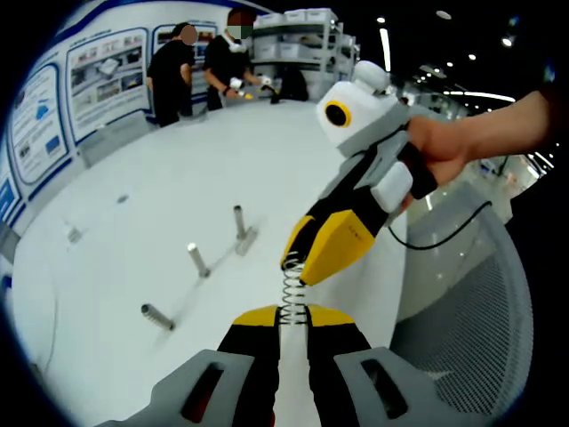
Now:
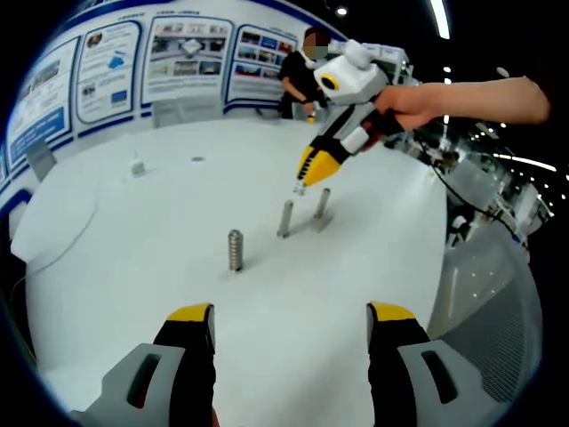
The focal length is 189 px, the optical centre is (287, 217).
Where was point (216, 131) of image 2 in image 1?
[141, 152]
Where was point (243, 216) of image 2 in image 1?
[165, 262]
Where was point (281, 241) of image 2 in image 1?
[204, 282]
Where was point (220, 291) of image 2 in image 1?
[164, 353]
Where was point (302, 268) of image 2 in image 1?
[230, 310]
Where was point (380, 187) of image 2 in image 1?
[319, 164]
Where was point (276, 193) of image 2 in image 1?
[195, 218]
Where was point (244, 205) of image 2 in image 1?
[165, 247]
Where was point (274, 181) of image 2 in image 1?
[193, 201]
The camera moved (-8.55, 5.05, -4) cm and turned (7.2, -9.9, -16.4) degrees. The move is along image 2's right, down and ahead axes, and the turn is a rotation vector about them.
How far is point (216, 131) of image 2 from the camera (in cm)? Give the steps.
Match in image 1: (141, 152)
Lens distortion: too large to triangulate
Depth by eye ≈ 70.8 cm
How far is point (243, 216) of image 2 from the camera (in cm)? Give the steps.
Match in image 1: (165, 262)
Lens distortion: too large to triangulate
Depth by eye ≈ 29.5 cm
